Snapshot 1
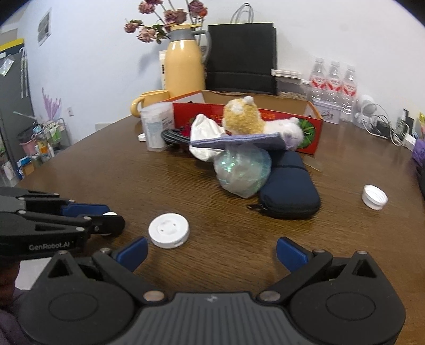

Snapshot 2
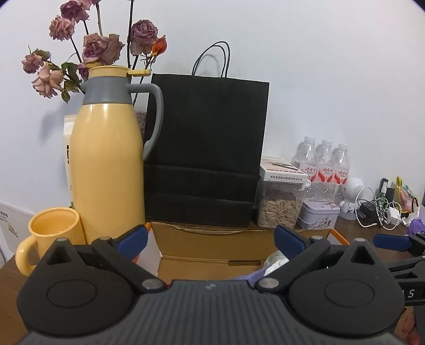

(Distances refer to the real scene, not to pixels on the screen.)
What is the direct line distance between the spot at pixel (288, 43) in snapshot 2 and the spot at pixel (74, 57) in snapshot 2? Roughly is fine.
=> 26 in
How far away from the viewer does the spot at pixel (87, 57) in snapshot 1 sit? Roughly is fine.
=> 36 in
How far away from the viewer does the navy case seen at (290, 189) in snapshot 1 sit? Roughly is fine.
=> 8 in
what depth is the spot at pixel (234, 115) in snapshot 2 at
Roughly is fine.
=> 15 in
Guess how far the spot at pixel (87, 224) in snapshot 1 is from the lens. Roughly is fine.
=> 6 in
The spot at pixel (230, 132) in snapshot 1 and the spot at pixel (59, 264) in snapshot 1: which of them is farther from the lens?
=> the spot at pixel (230, 132) in snapshot 1
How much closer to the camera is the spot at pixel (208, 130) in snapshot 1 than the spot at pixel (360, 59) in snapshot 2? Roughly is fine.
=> 5 in
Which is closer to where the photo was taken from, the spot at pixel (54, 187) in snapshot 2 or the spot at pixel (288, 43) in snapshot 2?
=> the spot at pixel (288, 43) in snapshot 2
